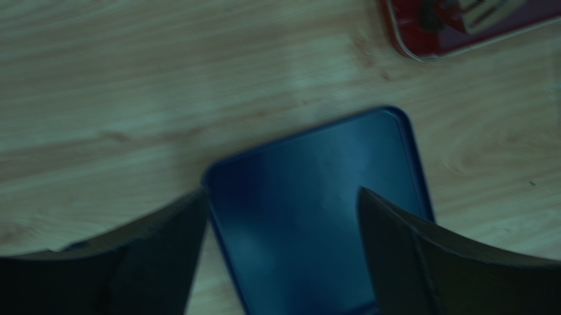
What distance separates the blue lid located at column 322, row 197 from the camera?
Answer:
25.0cm
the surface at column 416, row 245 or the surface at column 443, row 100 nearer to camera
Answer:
the surface at column 416, row 245
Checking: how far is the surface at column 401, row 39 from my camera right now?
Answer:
24.4cm
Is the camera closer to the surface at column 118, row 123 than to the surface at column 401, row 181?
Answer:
yes
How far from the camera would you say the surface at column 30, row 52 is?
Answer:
20.2cm
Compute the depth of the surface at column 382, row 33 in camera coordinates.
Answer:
24.5cm
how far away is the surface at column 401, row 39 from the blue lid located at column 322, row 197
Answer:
15.3cm
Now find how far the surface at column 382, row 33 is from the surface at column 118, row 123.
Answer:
23.0cm
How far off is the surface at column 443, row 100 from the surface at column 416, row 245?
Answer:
22.4cm
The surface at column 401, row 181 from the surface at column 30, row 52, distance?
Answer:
31.1cm
